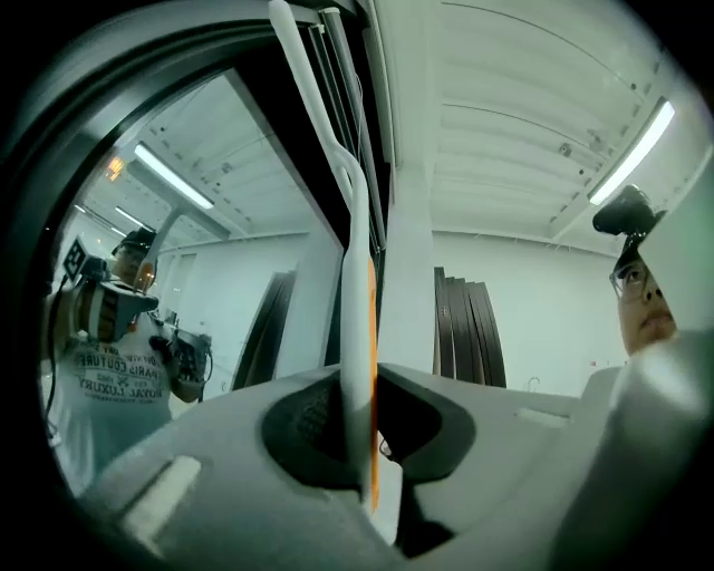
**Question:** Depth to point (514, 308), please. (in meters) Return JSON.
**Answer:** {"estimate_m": 1.491}

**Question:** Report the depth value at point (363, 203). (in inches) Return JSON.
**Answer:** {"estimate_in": 4.0}

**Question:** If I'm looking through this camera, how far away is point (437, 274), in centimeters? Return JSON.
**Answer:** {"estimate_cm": 86.7}

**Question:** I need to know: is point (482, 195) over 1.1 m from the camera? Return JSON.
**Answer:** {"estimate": true}

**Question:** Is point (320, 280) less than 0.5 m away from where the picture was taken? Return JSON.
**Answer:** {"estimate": false}

